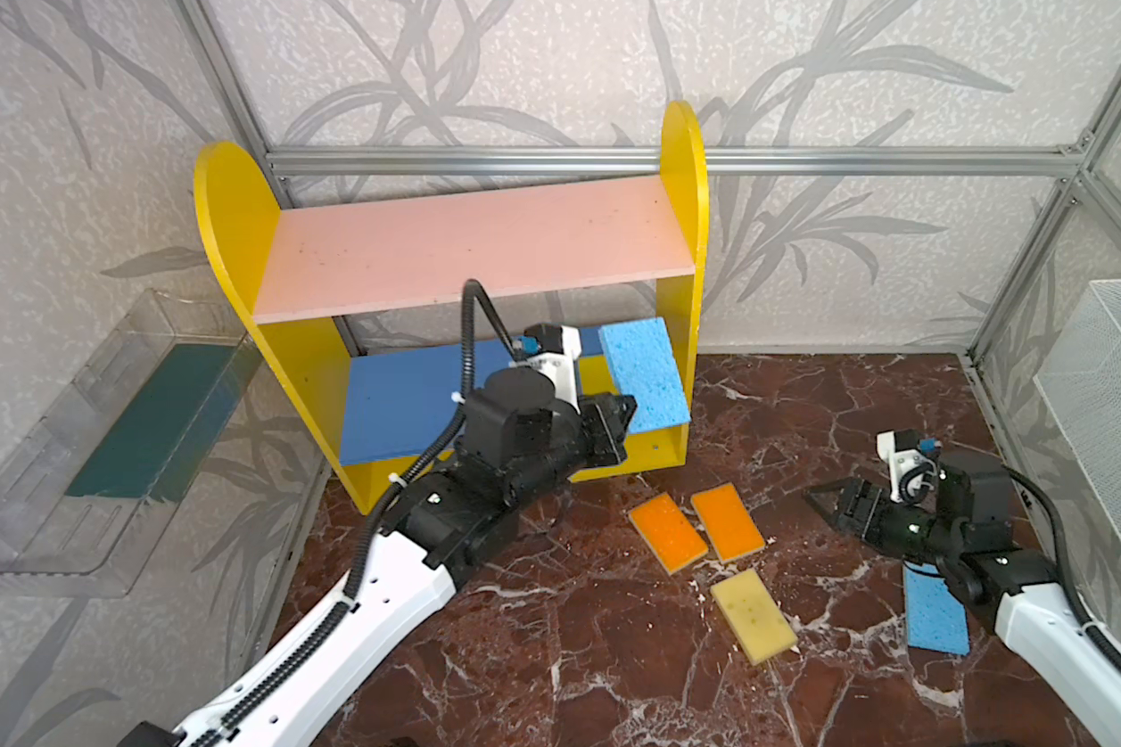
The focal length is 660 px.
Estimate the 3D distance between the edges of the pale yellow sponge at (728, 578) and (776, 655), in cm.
11.6
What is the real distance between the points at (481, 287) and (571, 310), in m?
0.642
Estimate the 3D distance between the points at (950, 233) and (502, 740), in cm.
102.4
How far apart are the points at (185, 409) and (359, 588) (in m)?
0.356
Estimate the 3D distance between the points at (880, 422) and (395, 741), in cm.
87.3
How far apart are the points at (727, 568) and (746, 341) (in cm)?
49.0
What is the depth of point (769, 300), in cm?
120.0
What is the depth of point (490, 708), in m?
0.834
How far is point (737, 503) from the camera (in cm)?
101.7
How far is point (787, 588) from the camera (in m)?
0.938
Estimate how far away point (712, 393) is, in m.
1.177
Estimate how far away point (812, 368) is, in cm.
122.0
